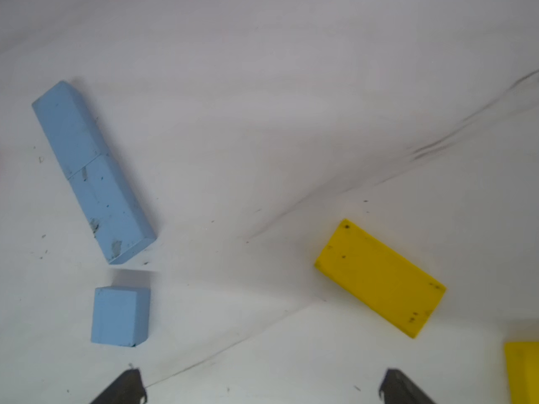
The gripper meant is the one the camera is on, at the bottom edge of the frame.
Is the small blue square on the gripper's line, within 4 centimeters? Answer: no
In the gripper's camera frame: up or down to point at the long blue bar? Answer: up
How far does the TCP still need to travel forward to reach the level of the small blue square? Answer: about 6.5 centimeters
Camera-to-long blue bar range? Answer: about 17.8 centimeters
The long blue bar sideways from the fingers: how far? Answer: left by 10.6 centimeters
